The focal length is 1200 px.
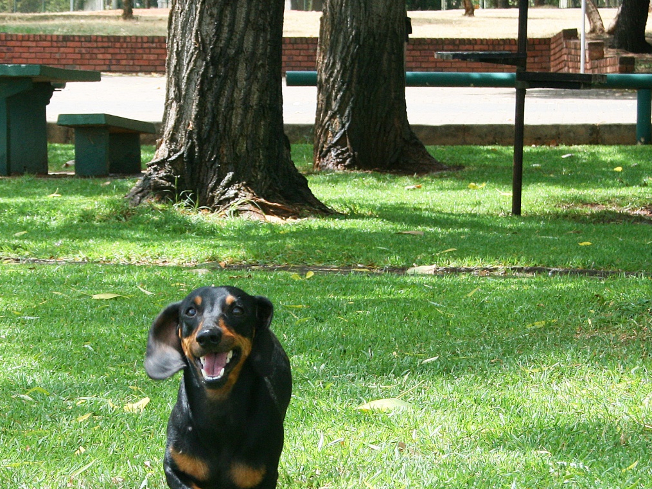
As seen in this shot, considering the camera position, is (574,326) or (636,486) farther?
(574,326)

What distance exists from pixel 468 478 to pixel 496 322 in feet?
7.08

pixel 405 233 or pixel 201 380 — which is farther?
pixel 405 233

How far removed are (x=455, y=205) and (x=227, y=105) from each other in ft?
7.48

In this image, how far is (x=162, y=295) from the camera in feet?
20.7

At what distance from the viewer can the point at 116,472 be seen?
3579 millimetres

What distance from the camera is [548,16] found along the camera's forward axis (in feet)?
149

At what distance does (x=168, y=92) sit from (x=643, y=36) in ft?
73.6

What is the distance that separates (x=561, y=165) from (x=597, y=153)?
0.91 meters

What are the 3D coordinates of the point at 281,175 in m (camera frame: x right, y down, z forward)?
(-0.35, -0.54, 9.39)

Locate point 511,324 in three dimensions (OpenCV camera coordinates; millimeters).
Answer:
(862, 373, 5536)

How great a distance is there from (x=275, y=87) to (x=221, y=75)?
45cm

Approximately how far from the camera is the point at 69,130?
51.1 ft

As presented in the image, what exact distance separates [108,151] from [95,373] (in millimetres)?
7606

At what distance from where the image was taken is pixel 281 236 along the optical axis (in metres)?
8.38

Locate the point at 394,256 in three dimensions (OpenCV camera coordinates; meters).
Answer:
(0.44, 0.08, 7.80)

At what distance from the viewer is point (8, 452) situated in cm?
374

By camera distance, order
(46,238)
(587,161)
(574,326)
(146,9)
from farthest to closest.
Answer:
1. (146,9)
2. (587,161)
3. (46,238)
4. (574,326)

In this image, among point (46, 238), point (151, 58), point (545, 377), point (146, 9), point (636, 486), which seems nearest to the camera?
point (636, 486)

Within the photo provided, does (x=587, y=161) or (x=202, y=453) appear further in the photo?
(x=587, y=161)

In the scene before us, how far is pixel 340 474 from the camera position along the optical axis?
358 centimetres

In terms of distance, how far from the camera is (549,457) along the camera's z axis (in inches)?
144

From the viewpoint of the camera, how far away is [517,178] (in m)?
9.69
